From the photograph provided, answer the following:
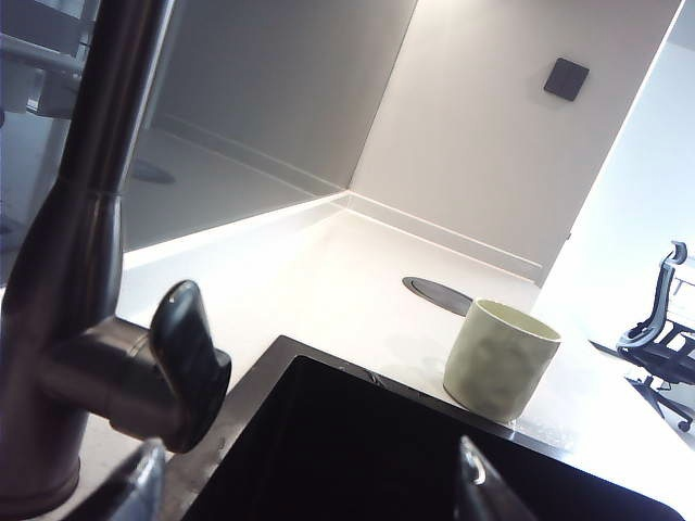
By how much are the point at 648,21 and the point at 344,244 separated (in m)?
0.93

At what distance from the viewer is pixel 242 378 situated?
0.37 meters

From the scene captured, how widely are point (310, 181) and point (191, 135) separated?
476 mm

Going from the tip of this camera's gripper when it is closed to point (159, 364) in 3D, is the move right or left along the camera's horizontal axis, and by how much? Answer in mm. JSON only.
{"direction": "left", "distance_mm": 45}

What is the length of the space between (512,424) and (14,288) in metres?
0.42

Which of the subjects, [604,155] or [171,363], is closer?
[171,363]

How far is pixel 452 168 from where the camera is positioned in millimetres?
1296

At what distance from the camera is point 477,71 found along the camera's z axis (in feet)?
4.07

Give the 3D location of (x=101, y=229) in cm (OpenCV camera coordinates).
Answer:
(-9.8, -1.2, 19.1)

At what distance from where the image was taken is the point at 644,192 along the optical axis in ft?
10.89

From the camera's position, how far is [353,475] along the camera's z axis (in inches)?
17.60

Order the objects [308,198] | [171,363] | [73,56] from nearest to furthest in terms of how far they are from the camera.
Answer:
1. [171,363]
2. [73,56]
3. [308,198]

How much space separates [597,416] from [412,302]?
285 mm

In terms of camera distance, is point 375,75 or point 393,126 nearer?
point 375,75

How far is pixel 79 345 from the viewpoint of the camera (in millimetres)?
190

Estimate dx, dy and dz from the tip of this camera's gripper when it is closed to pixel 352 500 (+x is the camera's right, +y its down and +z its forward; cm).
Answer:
(0.5, 17.9, 35.4)

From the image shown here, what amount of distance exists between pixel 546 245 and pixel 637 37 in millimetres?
541

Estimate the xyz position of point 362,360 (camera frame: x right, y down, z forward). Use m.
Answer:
(0.005, 0.097, 0.481)

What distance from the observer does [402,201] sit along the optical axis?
133.0 cm

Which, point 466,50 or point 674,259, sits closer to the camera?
point 466,50

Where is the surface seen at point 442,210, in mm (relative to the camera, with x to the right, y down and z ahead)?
(231, -139, 1323)

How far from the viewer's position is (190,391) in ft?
0.54

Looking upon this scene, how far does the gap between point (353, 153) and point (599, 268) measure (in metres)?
2.82

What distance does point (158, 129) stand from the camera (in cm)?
39.3

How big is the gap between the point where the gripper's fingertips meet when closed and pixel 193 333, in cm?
6.8

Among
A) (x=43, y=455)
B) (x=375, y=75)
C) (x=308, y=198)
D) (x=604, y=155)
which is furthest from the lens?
(x=604, y=155)

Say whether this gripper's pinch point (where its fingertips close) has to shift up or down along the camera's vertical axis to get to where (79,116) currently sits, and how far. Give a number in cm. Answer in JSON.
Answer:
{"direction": "up", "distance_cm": 9.0}
